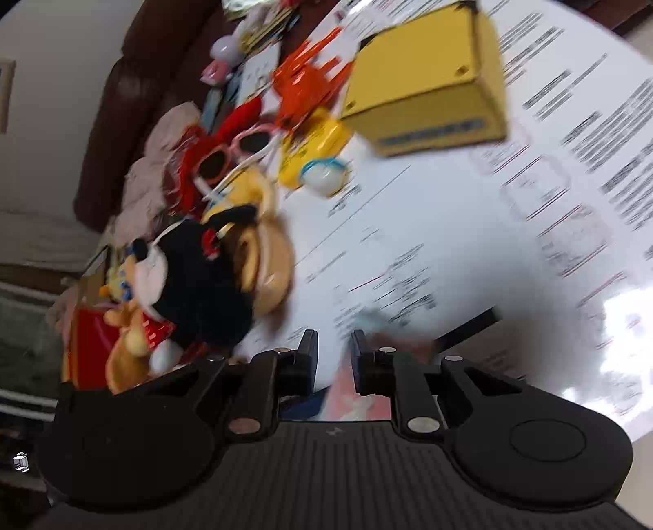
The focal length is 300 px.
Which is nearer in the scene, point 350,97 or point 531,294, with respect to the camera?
point 531,294

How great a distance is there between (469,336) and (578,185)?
11.5cm

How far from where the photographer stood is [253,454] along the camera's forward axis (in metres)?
0.05

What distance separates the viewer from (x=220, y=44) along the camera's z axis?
0.64m

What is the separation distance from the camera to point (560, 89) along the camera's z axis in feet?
0.46

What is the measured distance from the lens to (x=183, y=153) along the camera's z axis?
386 millimetres

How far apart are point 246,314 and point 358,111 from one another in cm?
17.2

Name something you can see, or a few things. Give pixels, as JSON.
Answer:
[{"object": "pink box", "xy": [363, 401]}]

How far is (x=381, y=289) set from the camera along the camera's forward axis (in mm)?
224

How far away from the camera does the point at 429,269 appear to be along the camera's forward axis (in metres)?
0.20

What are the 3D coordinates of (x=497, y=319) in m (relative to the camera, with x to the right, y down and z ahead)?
(0.096, 0.032, 0.160)

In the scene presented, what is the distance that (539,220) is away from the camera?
0.493 feet

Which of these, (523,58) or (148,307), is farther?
(148,307)

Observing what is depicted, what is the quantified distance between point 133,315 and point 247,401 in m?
0.33

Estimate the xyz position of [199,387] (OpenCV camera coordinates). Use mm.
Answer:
(-34, 31, 68)

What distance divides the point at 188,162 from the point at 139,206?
2.523ft

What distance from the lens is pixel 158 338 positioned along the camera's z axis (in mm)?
269

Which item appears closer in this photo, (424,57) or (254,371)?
(254,371)
